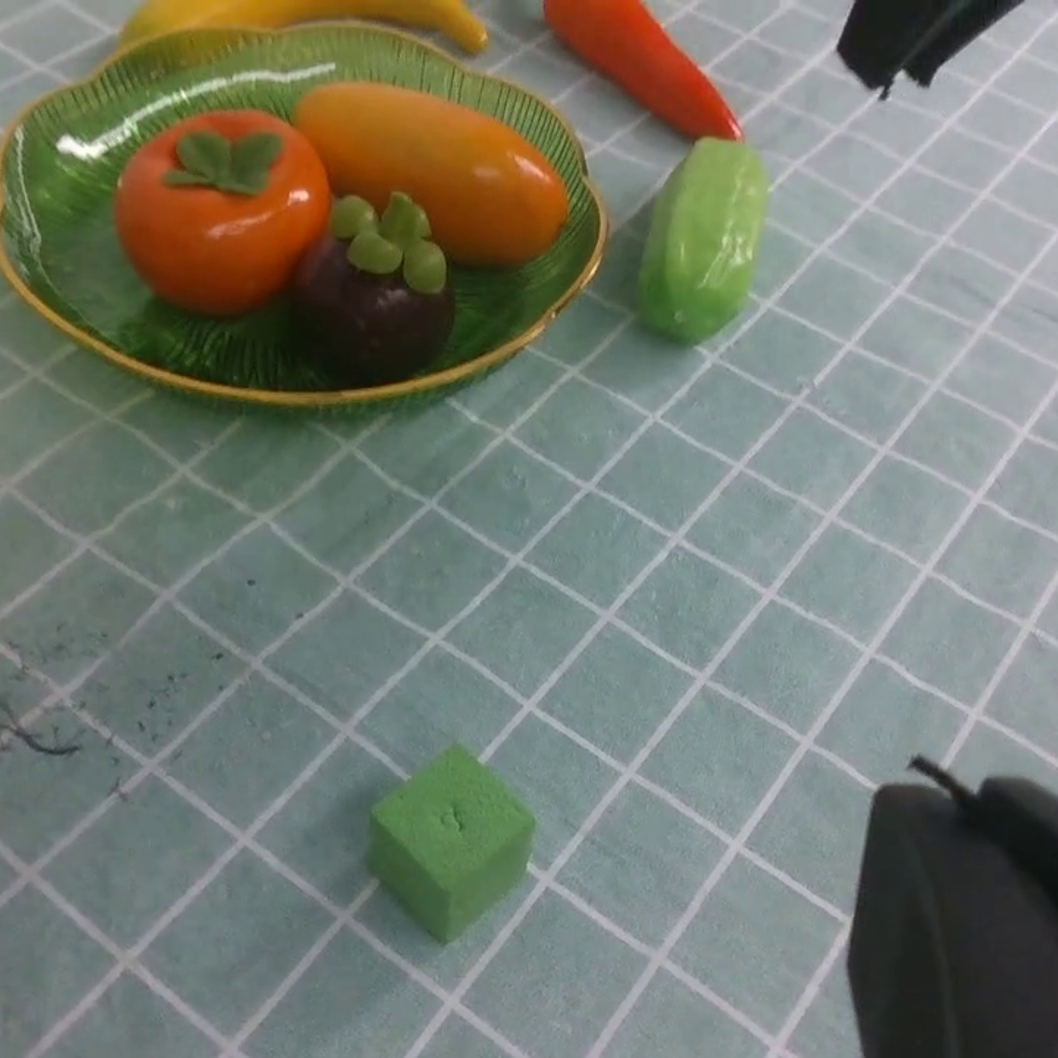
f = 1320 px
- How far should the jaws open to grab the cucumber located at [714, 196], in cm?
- around 4.6 centimeters
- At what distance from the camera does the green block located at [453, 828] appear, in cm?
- around 37.5 centimeters
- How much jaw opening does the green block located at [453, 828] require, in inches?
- around 1.8 inches
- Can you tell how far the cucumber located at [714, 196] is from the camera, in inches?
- around 23.2 inches
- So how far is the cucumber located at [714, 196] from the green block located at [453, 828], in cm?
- around 33.9 centimeters
